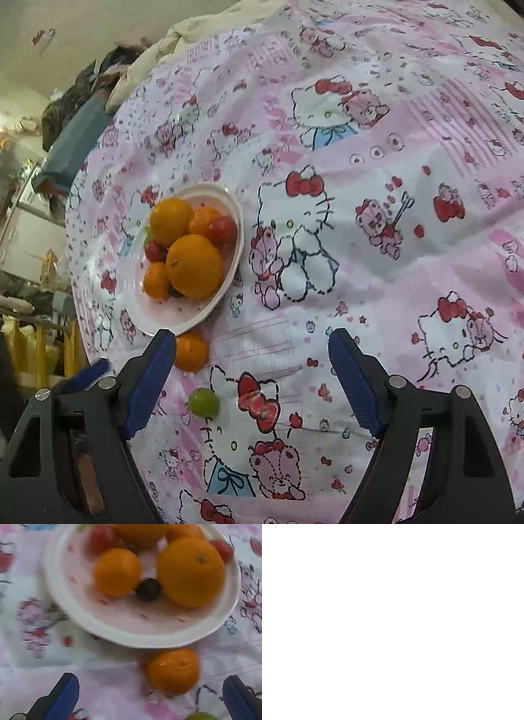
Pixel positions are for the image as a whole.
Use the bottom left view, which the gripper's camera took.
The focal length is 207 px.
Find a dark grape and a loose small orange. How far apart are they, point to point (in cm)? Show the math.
Dark grape: pixel (148, 590), depth ≈ 18.4 cm
Loose small orange: pixel (173, 671), depth ≈ 14.9 cm
Difference in the image plane ≈ 6.8 cm
Depth difference = 18.4 - 14.9 = 3.5 cm
Straight-line distance = sqrt(difference in the image plane^2 + depth difference^2) = sqrt(6.8^2 + 3.5^2) = 7.6 cm
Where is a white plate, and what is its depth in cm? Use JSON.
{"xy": [68, 594], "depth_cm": 16.4}
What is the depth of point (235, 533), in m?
0.246
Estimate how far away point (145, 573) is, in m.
0.208
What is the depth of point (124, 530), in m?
0.193
